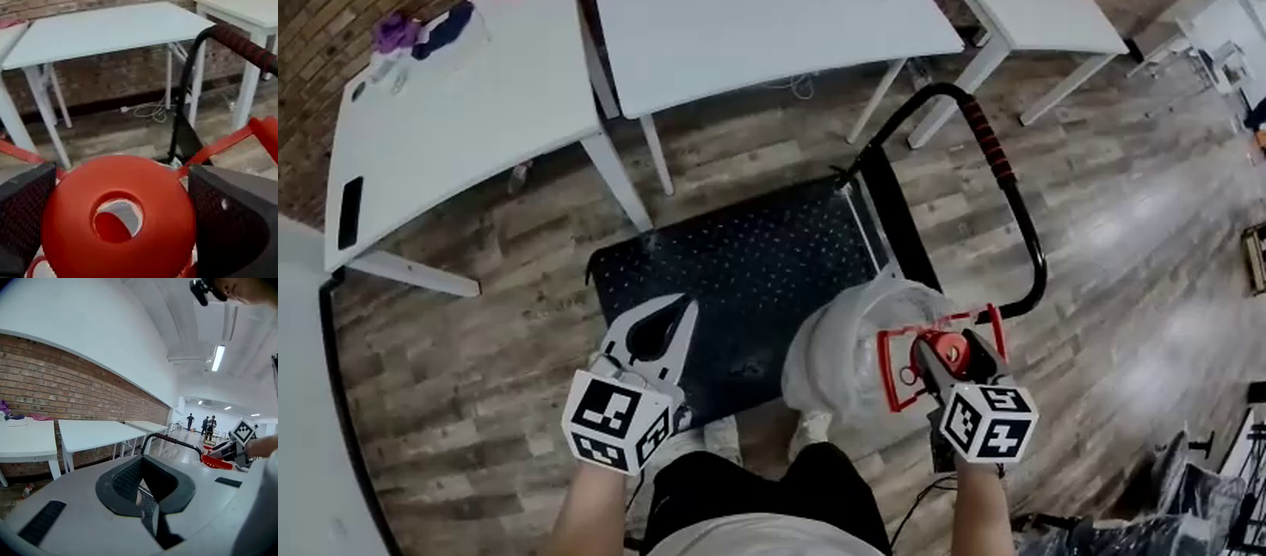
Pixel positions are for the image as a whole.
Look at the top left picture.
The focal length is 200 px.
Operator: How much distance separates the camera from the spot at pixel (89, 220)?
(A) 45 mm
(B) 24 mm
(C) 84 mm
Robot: (C)
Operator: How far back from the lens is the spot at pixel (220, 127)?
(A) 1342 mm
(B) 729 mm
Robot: (A)
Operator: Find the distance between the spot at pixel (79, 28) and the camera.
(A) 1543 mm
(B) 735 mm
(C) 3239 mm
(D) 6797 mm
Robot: (B)
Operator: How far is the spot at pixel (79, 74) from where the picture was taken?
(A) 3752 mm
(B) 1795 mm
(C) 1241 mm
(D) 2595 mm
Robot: (C)
